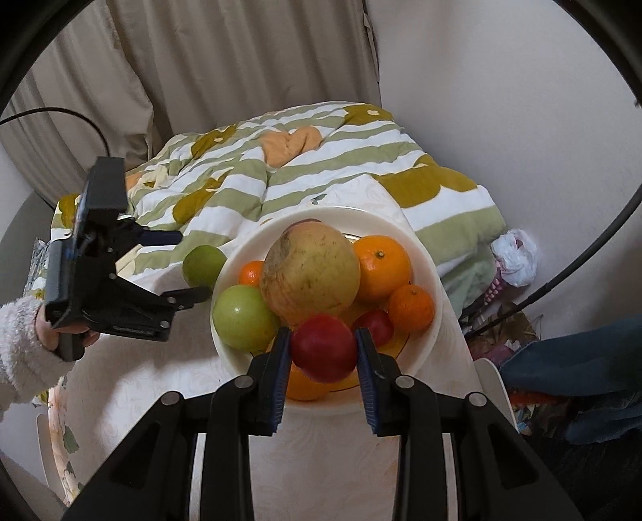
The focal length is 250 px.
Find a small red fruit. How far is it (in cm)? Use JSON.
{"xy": [322, 344], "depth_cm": 10.3}
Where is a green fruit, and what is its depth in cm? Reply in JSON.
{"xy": [246, 324], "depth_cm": 17.0}
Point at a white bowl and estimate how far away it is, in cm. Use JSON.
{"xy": [351, 221], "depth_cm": 25.2}
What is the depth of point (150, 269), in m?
0.536
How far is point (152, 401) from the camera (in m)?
0.194
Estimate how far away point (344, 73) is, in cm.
97.5
